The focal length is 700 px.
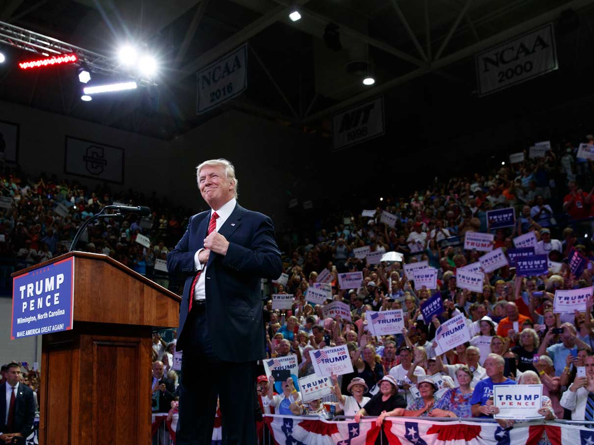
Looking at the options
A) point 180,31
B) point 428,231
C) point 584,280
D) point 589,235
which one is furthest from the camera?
point 180,31

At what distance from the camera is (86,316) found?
288 centimetres

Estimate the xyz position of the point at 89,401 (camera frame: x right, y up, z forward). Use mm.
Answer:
(-843, -727, 2853)

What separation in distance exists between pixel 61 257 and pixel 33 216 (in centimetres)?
1421

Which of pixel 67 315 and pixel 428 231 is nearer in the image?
pixel 67 315

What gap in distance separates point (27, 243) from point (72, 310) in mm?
12986

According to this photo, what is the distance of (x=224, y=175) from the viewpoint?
2983mm

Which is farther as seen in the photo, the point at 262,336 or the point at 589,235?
the point at 589,235

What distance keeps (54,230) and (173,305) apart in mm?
13719

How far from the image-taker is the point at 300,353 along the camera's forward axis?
9.72 meters

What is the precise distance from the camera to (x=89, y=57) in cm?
1439

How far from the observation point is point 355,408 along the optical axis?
7.49 metres

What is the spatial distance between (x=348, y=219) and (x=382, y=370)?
10966 mm

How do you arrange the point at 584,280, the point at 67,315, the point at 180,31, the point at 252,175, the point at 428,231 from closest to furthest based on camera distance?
1. the point at 67,315
2. the point at 584,280
3. the point at 428,231
4. the point at 180,31
5. the point at 252,175

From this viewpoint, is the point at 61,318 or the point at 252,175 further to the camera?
the point at 252,175

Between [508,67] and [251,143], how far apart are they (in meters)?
9.44

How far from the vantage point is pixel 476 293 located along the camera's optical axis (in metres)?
10.4

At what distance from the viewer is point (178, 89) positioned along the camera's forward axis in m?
21.8

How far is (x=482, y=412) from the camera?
6.30 meters

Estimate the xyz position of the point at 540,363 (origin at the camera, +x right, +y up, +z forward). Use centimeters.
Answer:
(234, -136, 663)

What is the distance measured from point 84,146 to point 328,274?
461 inches

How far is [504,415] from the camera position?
18.9ft

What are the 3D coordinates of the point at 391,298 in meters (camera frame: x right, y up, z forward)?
(1.53, -1.23, 11.29)
